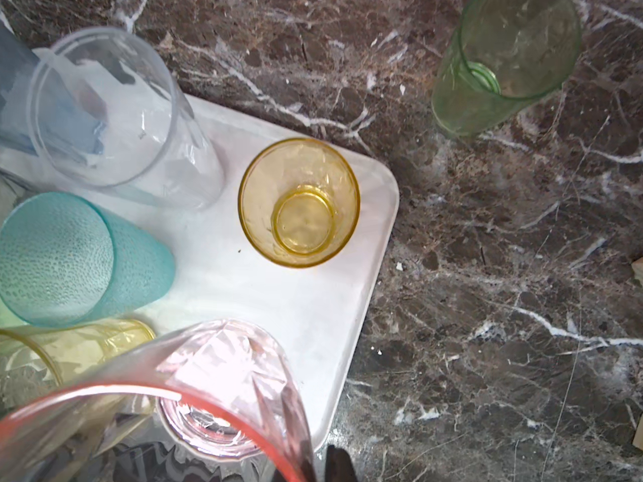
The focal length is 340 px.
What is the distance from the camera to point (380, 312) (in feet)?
1.055

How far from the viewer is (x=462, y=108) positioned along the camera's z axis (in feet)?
0.927

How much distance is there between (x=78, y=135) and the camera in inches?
7.97

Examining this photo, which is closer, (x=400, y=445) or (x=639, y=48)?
(x=400, y=445)

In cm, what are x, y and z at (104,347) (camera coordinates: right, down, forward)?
(-15.5, 7.2, 23.2)

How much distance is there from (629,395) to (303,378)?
0.307 metres

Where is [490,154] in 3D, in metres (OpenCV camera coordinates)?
(0.159, -0.075, 0.337)

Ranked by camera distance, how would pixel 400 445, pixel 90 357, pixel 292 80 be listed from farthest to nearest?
pixel 292 80 > pixel 400 445 > pixel 90 357

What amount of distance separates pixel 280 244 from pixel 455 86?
0.184 meters

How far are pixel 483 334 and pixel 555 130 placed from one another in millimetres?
193

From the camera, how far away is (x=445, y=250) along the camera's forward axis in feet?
1.076

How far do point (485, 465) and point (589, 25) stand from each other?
0.400 metres

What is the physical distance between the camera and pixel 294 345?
31.4 cm

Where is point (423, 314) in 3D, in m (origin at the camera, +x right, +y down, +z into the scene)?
(0.096, 0.067, 0.322)

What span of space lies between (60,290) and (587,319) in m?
0.431

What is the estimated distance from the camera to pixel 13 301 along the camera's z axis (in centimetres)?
20.0

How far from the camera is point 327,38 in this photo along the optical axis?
1.126 feet

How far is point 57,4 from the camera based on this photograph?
342 mm

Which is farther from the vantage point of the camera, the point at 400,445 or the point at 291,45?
the point at 291,45

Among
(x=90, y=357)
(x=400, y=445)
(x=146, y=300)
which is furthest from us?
(x=400, y=445)

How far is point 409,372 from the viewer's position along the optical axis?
0.317 m

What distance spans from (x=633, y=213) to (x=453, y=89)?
21.6 cm

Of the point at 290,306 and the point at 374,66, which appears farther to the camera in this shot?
the point at 374,66
